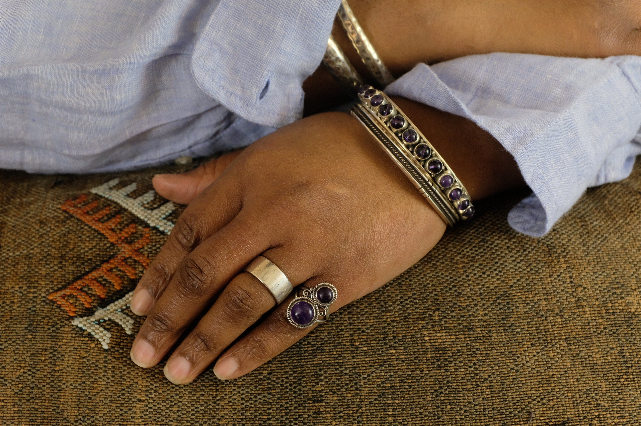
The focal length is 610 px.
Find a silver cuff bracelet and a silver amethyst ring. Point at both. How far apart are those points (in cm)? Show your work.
Silver cuff bracelet: pixel (413, 155), depth ≈ 23.6 cm
Silver amethyst ring: pixel (311, 305), depth ≈ 22.4 cm
Difference in the image plane ≈ 6.9 cm
Depth difference = 23.6 − 22.4 = 1.2 cm
Total distance = √(difference in the image plane² + depth difference²) = √(6.9² + 1.2²) = 7.0 cm
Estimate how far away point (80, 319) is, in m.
0.23
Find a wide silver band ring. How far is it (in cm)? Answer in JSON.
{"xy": [270, 277], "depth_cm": 22.3}
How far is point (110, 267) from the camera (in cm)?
24.8
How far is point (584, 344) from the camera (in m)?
0.23
